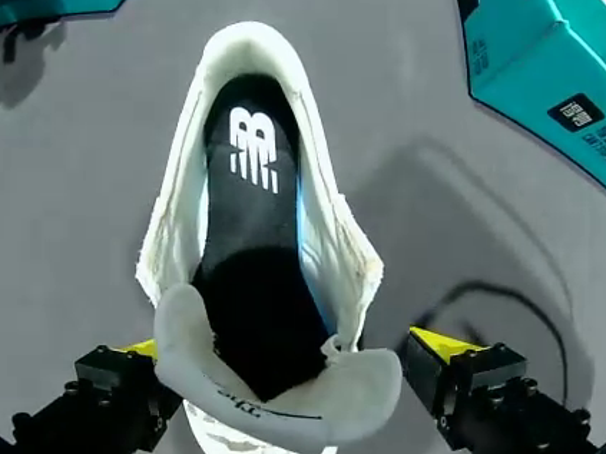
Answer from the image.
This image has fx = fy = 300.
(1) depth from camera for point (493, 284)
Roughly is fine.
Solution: 24 cm
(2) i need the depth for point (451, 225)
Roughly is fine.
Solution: 24 cm
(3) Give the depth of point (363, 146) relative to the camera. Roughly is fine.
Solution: 24 cm
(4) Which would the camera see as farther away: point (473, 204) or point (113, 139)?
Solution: Point (473, 204)
